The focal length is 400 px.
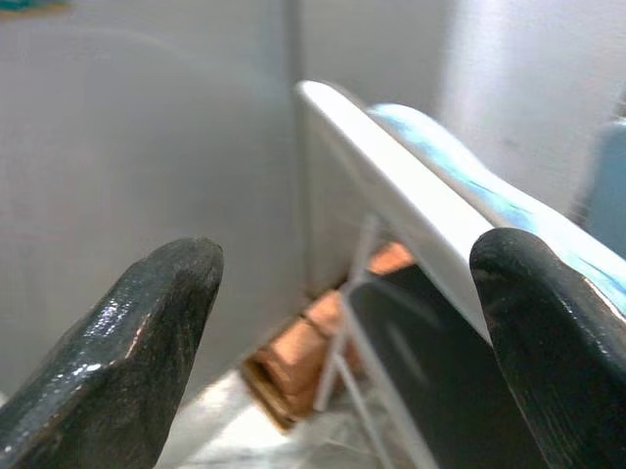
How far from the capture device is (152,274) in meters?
0.072

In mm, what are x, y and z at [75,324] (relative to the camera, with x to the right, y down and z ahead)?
(-37, 15, 62)

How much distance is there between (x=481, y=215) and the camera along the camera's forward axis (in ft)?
0.594

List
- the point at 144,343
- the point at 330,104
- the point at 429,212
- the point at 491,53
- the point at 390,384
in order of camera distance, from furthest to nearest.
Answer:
the point at 491,53 > the point at 390,384 > the point at 330,104 > the point at 429,212 > the point at 144,343

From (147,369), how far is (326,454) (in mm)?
855

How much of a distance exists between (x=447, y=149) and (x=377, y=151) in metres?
0.150

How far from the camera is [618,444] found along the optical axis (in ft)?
0.182

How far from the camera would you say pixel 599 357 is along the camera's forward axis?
0.058 metres

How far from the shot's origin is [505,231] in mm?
90

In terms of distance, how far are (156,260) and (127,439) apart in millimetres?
31

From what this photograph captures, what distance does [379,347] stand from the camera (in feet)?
1.698

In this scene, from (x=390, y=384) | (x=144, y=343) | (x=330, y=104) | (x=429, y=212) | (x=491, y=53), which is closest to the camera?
(x=144, y=343)

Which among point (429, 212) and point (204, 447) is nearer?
point (429, 212)

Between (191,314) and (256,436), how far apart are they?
0.863 metres

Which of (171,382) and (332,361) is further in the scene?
(332,361)

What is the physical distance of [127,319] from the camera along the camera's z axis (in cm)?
6.2

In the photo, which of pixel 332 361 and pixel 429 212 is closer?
pixel 429 212

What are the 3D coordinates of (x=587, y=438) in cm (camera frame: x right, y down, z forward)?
(4.4, 3.3, 6.2)

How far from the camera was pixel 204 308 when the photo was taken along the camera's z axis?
0.290 ft

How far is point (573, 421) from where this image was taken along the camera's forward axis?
0.211 ft

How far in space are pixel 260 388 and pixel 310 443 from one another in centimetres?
15.2

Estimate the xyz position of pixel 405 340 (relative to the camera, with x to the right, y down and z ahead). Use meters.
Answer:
(0.124, 0.147, 0.518)

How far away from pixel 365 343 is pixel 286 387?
35.2 centimetres
